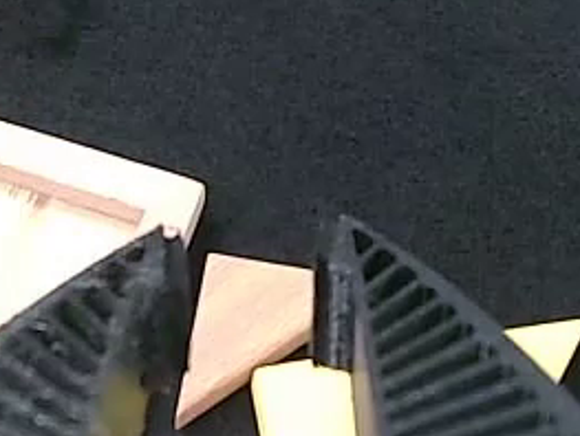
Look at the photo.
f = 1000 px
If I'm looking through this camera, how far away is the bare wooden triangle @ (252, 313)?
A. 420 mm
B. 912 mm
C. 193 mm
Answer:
C
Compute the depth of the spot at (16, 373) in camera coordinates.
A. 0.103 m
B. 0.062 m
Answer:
A
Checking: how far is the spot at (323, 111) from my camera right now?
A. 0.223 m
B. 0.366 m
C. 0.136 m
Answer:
A
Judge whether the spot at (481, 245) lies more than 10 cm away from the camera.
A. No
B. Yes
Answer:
B
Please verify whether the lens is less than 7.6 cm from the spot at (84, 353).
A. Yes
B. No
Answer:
B
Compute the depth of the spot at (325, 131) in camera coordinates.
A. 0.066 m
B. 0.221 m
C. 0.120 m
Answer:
B
